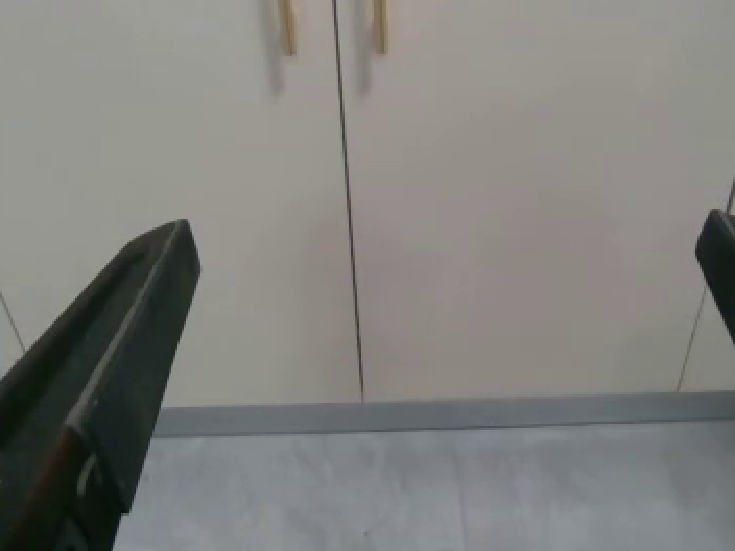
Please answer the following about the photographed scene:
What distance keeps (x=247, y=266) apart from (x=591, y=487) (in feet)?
1.76

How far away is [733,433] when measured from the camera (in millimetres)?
929

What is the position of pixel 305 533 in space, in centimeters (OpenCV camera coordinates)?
(-7.6, 32.2, 85.8)

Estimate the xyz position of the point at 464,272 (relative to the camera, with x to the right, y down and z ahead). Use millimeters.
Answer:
(106, -4, 739)

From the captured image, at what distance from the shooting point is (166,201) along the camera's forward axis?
68.5cm

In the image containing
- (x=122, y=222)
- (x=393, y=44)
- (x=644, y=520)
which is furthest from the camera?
(x=644, y=520)

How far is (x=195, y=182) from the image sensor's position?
0.67m

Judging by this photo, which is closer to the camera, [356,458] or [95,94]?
[95,94]

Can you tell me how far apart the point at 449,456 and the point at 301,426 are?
0.687ft

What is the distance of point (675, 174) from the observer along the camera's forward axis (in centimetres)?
66.3

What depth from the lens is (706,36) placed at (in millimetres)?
580

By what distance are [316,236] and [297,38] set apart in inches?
8.08

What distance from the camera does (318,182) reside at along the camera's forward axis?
67.3 centimetres

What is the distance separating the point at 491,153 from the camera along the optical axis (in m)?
0.65

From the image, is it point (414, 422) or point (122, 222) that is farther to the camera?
point (414, 422)

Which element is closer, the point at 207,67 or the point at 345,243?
the point at 207,67

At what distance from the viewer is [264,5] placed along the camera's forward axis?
56.9 cm

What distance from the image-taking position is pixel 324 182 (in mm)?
672

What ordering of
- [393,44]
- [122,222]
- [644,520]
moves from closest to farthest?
[393,44], [122,222], [644,520]

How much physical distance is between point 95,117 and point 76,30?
0.08 meters

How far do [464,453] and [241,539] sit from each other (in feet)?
1.02

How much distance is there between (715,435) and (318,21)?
771 mm

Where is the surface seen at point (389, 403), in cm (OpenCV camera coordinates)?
(2.9, 16.2, 86.6)
